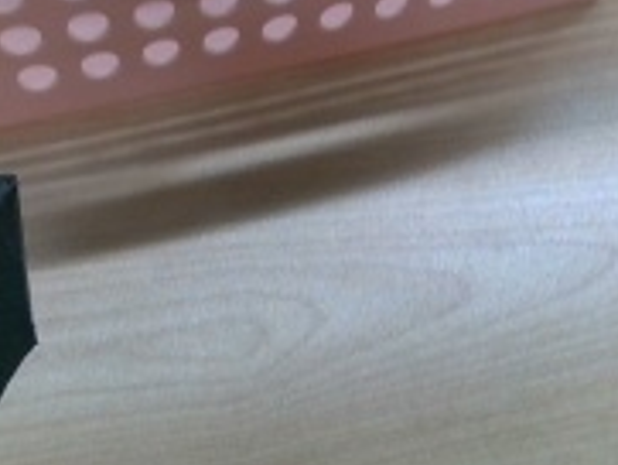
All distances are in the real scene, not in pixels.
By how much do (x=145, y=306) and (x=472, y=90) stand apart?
0.109 m

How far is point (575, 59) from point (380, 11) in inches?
2.55

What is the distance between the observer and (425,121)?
0.207 meters

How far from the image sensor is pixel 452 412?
0.587 ft

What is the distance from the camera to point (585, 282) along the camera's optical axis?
19.2cm

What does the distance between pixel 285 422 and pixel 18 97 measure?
10.3 centimetres

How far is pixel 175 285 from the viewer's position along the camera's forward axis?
18.5cm

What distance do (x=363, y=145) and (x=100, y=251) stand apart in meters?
0.075

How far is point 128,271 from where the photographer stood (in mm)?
186

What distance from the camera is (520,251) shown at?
0.637 ft

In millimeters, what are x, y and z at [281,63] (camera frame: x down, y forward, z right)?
(-47, 202, -8)

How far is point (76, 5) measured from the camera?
0.155m

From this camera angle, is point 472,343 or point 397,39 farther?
point 397,39

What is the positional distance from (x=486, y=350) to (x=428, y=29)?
0.296ft

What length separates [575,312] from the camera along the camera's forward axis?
189 millimetres

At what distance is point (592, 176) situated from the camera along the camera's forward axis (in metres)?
0.204

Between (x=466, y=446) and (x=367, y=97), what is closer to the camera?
(x=466, y=446)

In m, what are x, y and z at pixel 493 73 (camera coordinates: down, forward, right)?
(-0.047, 0.215, 0.054)

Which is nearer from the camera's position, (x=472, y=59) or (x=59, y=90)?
(x=59, y=90)

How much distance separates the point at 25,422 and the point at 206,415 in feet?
0.135

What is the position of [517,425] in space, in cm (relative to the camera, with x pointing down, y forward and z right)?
(4.4, 17.9, 4.8)
